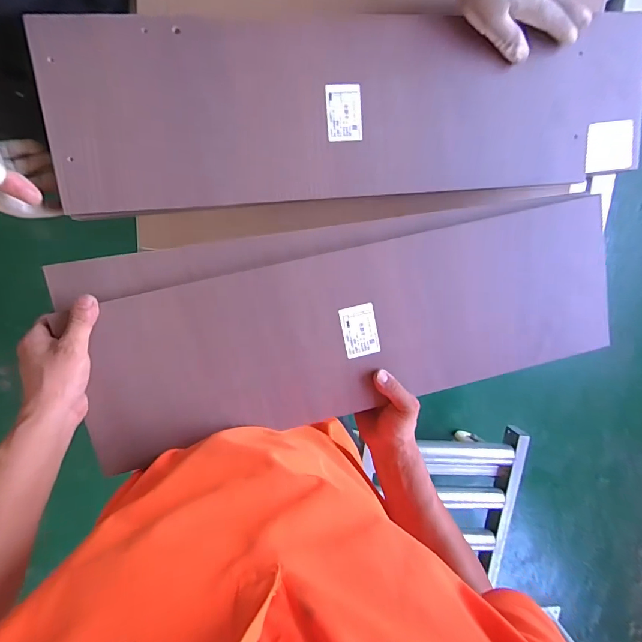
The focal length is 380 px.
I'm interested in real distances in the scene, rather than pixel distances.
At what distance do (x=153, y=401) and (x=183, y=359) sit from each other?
59mm

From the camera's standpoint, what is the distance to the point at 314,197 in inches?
18.00

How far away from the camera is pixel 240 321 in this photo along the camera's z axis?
0.428m

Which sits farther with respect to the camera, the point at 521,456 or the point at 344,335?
the point at 521,456

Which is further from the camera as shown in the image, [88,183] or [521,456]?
[521,456]

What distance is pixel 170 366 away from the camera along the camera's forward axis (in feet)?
1.419

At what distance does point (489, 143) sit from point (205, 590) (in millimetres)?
520

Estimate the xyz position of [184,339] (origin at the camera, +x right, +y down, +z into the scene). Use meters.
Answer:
(-0.153, 0.021, 0.430)

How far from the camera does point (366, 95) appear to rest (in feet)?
1.447

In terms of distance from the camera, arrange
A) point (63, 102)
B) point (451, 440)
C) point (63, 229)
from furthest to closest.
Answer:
point (451, 440), point (63, 229), point (63, 102)

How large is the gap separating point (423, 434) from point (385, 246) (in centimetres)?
147.5

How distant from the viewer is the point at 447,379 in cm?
47.9

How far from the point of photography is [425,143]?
46.0 centimetres

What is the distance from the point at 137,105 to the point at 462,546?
611mm

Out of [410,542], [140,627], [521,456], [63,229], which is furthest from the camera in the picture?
[521,456]

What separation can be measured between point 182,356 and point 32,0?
389mm

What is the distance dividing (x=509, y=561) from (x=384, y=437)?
2279 millimetres

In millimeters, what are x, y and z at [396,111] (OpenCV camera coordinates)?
(90, -247, 452)

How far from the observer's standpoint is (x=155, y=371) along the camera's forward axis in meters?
0.431

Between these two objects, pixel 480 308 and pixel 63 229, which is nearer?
pixel 480 308

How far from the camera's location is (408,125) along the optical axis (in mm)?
455

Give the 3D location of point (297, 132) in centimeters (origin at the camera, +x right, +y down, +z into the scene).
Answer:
(-2.7, -21.6, 43.9)

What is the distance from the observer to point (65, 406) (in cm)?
37.3
